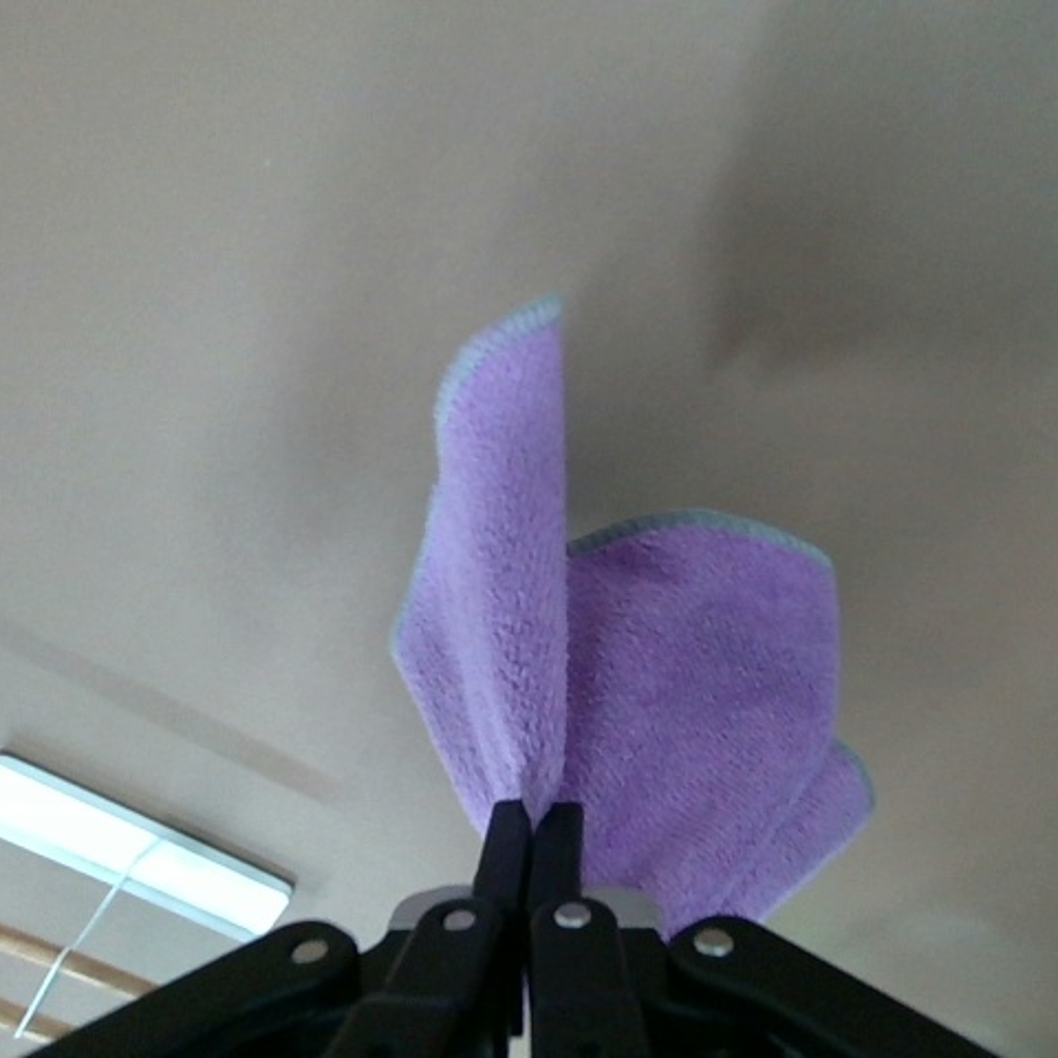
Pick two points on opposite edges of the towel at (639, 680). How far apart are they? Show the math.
Actual size ≈ 12.3 cm
Endpoints: (436, 488), (827, 857)
Size in pixels = √((827 − 436)² + (857 − 488)²) = 538 px
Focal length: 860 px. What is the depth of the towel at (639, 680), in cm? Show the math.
Depth = focal length × actual size / size in pixels = 860 × 12.3 / 538 = 19.7 cm
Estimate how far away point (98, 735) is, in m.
0.56
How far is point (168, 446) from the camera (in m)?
0.41
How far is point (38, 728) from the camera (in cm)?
56.7
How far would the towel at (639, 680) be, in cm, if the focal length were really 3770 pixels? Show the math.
Depth = focal length × actual size / size in pixels = 3770 × 12.3 / 538 = 86.2 cm
